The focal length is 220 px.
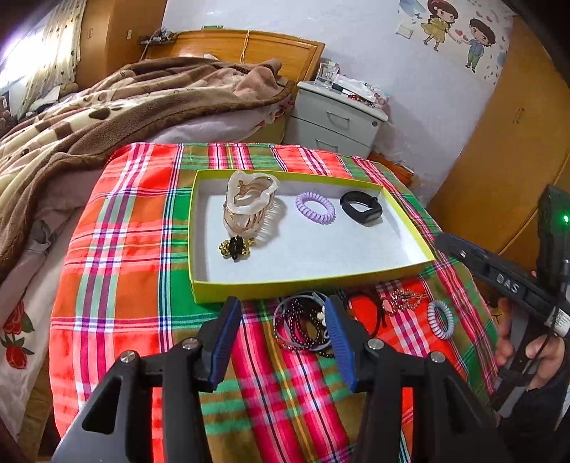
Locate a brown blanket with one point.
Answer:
(107, 107)

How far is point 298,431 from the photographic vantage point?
0.385ft

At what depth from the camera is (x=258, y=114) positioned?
0.639 meters

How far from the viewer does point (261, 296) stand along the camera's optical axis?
174 millimetres

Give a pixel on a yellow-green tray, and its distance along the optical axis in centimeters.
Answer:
(313,281), 17.3 centimeters

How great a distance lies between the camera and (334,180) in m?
0.292

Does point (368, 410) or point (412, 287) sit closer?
point (368, 410)

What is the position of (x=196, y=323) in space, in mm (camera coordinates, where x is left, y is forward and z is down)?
(65, 152, 61)

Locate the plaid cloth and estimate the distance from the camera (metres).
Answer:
(135, 249), 0.177 metres

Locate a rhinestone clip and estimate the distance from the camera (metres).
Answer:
(402, 301), 0.219 metres

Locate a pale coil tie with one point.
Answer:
(439,319)

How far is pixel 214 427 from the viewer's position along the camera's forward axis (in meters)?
0.106

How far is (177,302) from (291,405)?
0.393ft

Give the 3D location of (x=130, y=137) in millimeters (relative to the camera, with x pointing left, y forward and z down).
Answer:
(319, 341, -228)

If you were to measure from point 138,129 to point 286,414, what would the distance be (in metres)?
0.543

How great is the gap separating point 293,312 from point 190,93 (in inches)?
24.03

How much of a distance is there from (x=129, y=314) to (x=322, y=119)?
0.940 meters

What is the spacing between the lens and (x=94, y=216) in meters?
0.182

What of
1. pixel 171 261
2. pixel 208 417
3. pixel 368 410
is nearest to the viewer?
pixel 368 410

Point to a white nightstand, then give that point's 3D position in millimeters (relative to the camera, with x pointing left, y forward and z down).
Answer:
(338, 118), at (-236, 786, -531)

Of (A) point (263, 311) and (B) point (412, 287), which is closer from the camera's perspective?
(A) point (263, 311)

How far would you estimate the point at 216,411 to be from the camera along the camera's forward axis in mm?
115

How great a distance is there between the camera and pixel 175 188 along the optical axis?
0.805 feet
